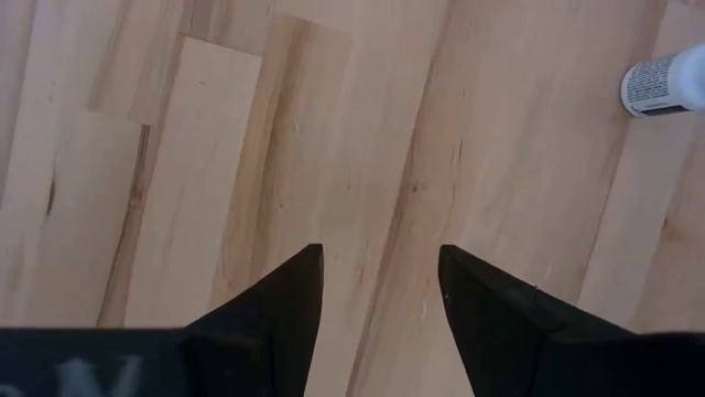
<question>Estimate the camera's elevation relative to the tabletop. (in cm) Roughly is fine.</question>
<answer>21</answer>
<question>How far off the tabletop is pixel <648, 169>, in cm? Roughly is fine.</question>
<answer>0</answer>
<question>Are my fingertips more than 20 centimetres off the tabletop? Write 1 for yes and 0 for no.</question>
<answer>0.</answer>
